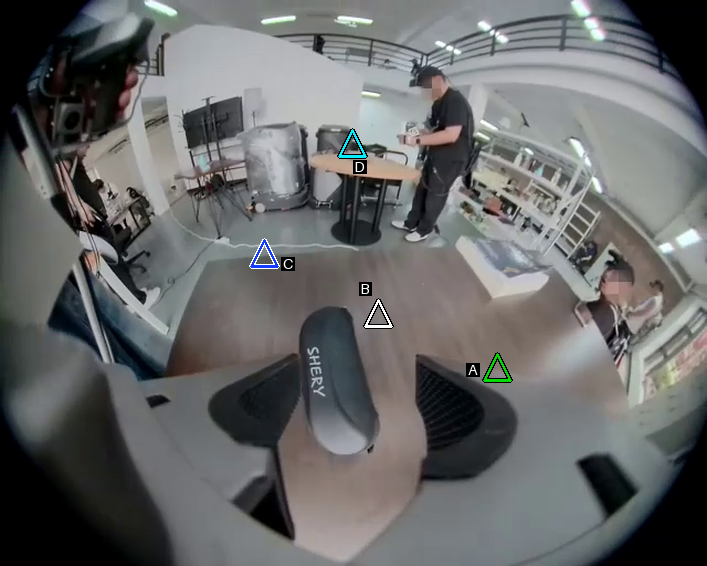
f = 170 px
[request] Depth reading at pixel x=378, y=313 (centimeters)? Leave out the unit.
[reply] 26
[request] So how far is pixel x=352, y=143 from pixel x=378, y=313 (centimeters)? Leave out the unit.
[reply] 309
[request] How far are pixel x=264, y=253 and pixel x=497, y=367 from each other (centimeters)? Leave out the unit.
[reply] 176
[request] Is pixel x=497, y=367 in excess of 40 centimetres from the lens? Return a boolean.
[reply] False
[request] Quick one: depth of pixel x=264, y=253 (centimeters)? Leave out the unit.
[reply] 150
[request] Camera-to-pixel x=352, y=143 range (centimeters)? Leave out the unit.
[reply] 235
